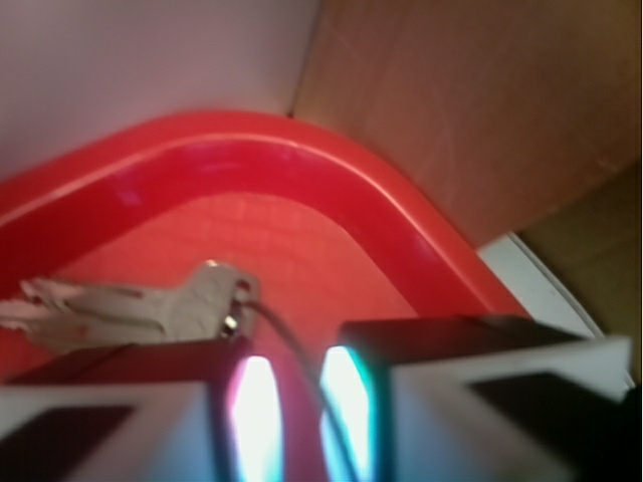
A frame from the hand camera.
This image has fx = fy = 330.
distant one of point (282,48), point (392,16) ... point (282,48)
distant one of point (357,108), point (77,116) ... point (357,108)
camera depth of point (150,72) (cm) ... 7
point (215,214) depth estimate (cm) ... 9
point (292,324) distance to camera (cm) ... 8
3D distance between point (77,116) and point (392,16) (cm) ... 7
